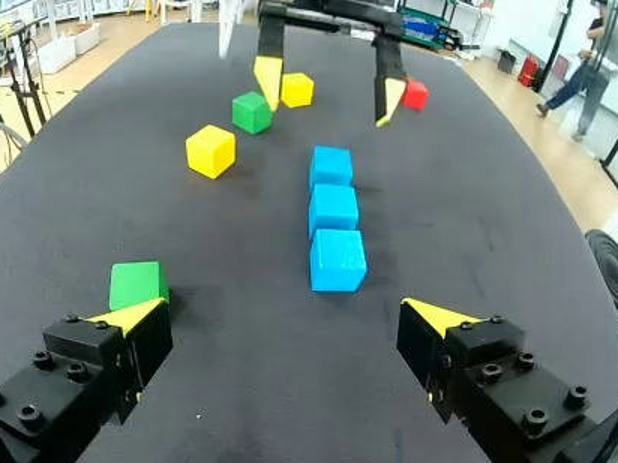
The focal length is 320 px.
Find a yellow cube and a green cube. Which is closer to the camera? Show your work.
Yellow cube: pixel (212, 147), depth ≈ 24.8 cm
Green cube: pixel (251, 110), depth ≈ 30.0 cm
Compare the depths: 24.8 < 30.0
Closer to the camera: yellow cube
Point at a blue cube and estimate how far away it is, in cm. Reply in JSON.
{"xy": [338, 259], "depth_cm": 18.6}
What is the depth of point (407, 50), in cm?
62.8
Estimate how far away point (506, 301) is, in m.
0.203
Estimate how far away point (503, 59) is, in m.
3.499
